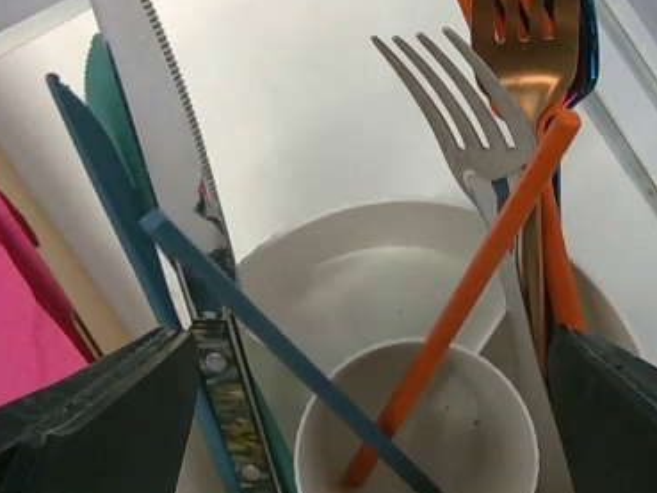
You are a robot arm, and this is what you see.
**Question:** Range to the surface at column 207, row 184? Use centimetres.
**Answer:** Its depth is about 17.7 cm.

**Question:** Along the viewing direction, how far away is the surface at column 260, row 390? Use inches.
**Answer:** It's about 8.7 in away.

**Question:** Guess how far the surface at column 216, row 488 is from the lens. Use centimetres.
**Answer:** Roughly 23.1 cm.

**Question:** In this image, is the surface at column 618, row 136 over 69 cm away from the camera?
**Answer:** no

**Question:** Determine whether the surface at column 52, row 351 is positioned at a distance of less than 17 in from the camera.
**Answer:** yes

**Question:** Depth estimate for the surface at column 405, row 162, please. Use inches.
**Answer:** The camera is 12.4 in from the surface at column 405, row 162.

